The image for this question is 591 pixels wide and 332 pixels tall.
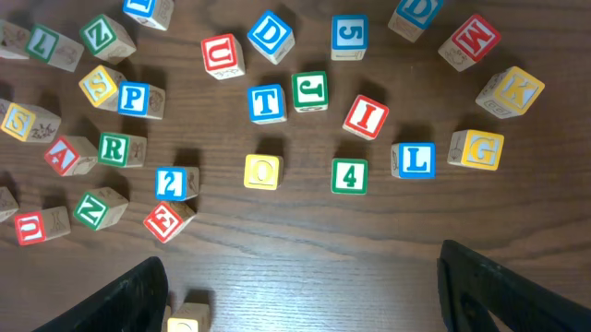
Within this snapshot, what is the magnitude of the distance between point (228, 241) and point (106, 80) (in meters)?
0.194

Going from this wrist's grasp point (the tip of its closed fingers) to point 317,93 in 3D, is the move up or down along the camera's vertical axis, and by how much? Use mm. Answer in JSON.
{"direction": "up", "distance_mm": 97}

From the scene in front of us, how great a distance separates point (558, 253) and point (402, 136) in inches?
7.04

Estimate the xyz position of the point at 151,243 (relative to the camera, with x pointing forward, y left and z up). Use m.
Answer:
(0.315, 0.148, -0.084)

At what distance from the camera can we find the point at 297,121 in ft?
0.969

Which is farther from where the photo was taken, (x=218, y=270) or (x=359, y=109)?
(x=218, y=270)

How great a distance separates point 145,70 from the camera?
0.309 meters

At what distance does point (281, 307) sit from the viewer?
303mm

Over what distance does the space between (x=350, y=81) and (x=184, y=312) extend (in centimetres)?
27.9

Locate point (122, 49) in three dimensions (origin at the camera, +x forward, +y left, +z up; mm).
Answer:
(296, 169, 115)

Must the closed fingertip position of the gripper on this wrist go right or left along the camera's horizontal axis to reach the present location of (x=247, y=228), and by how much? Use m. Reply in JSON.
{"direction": "left", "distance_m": 0.045}

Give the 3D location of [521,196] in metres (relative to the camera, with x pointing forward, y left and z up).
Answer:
(0.277, -0.214, -0.030)

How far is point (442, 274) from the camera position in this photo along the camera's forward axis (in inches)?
3.62

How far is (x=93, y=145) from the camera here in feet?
1.041

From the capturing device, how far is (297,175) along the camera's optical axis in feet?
0.975

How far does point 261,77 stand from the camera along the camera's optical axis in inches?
11.71

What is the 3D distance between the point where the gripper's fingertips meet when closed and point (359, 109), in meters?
0.193

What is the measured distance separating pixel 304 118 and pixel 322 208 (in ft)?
0.298

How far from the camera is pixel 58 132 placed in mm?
321

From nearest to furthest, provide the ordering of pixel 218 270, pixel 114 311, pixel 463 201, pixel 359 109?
pixel 114 311
pixel 359 109
pixel 463 201
pixel 218 270

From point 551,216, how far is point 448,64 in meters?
0.171

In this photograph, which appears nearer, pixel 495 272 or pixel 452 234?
pixel 495 272

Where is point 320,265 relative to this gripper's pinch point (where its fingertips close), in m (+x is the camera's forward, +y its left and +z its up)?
(0.203, -0.028, -0.065)

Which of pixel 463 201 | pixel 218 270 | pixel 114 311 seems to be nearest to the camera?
pixel 114 311

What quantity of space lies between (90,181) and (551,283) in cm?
47.0

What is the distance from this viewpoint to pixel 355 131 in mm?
266

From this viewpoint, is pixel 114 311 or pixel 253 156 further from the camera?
pixel 253 156
